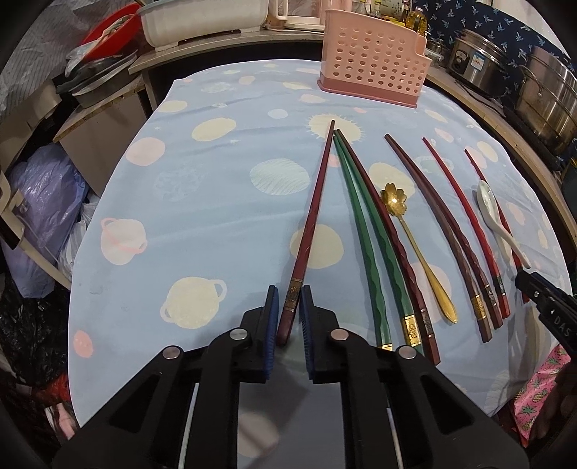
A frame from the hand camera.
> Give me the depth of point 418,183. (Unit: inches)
About 7 in.
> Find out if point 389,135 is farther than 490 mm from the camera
no
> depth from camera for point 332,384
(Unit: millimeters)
Close to 100 mm.
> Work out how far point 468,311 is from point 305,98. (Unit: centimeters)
Around 32 cm, point to point.
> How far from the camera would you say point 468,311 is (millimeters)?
Estimated at 120 mm.
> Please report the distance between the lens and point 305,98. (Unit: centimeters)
Approximately 27 cm.
